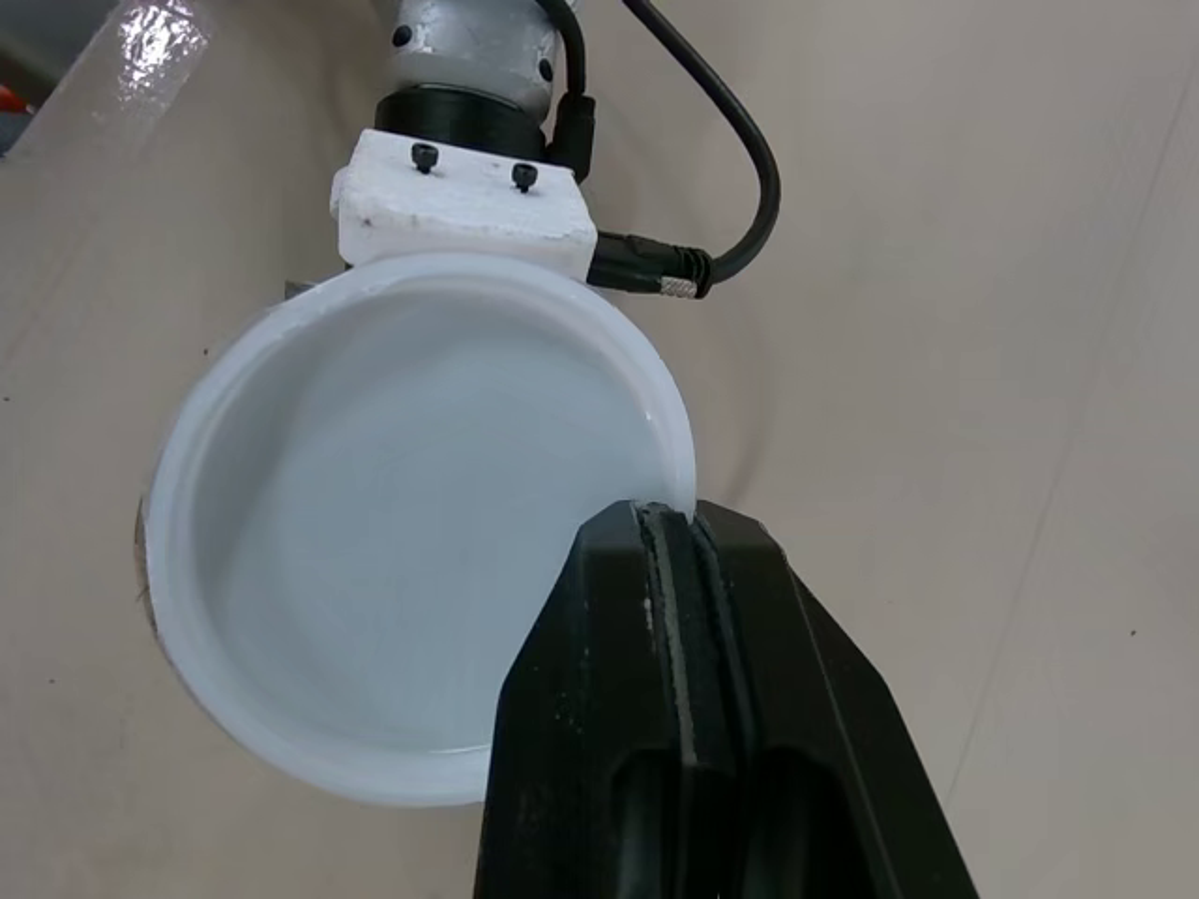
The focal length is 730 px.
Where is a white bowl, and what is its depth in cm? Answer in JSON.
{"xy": [381, 476], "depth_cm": 10.1}
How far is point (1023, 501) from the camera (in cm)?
30.7
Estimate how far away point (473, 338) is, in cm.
9.8
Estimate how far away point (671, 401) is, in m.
0.100
